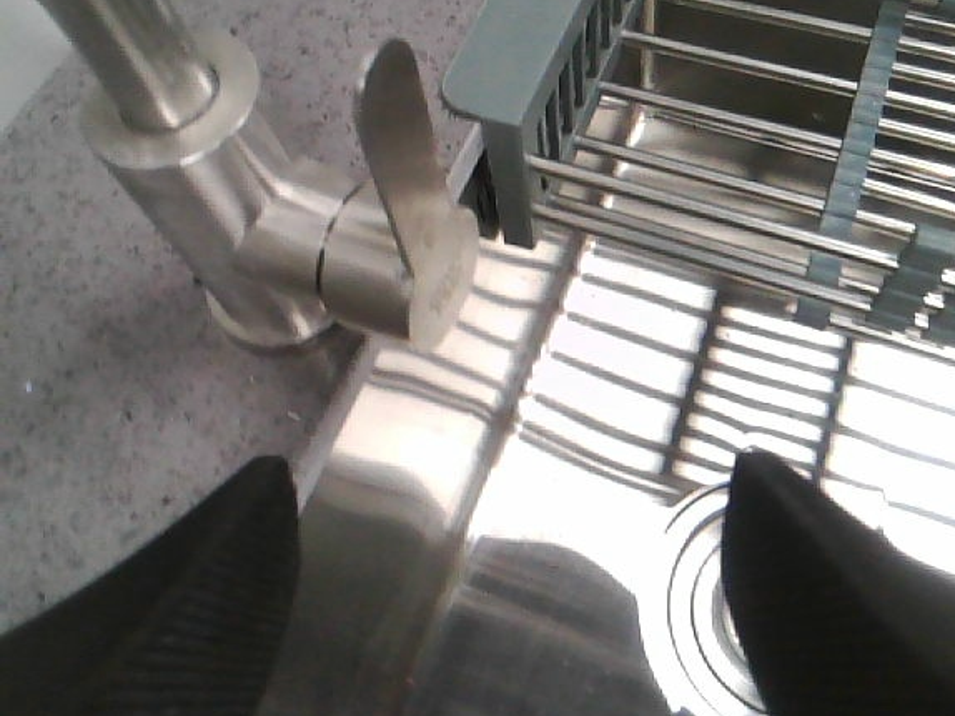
Aiming the tool tip at the faucet lever at 410,215 without moving forward requires 2.3 cm to the left and 1.8 cm up.
The approach-axis offset between the TCP and the faucet lever at 410,215 is 9.3 cm.
